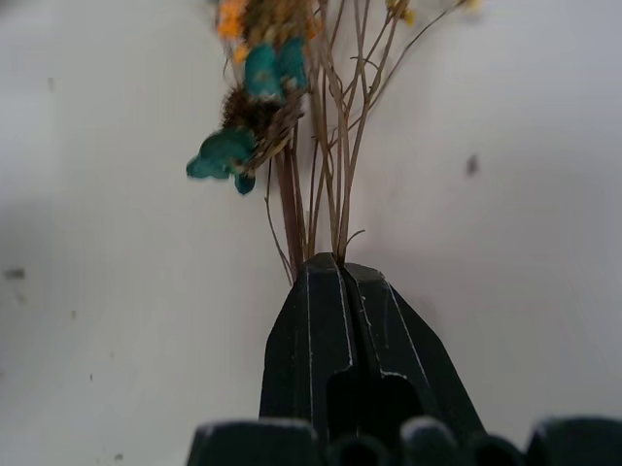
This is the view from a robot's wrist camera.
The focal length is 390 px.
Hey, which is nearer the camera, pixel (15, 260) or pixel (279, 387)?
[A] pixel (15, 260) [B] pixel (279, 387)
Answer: B
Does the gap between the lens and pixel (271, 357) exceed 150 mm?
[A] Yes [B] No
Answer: B
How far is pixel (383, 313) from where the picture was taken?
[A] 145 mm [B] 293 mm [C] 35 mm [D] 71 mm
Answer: D
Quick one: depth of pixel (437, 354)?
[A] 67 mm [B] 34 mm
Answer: A
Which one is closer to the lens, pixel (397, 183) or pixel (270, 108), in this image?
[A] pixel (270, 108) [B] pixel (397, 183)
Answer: A
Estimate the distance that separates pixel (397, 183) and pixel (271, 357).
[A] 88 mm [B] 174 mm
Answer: A
